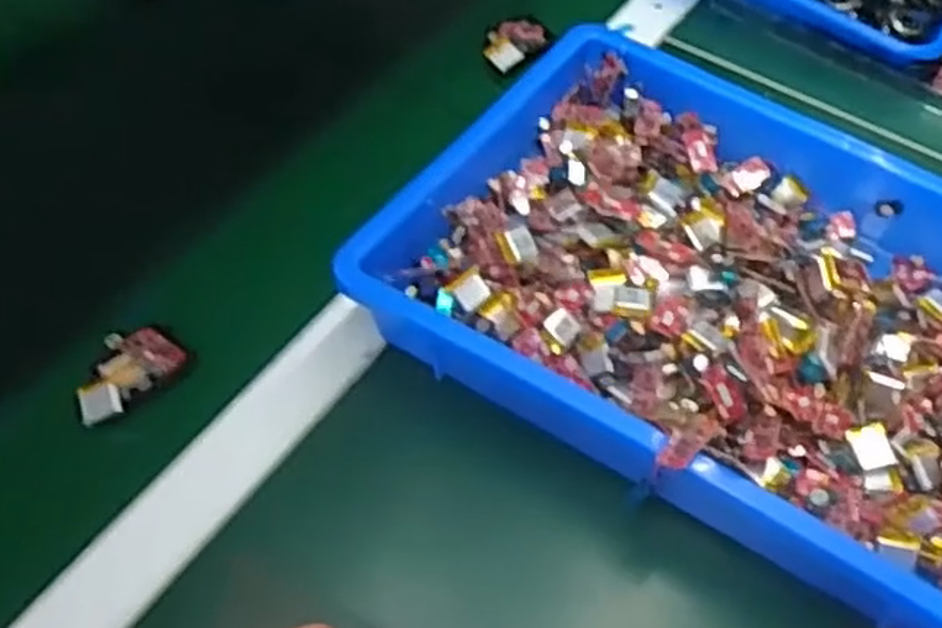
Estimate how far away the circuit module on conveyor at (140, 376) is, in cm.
48.3
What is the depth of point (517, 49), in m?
0.657
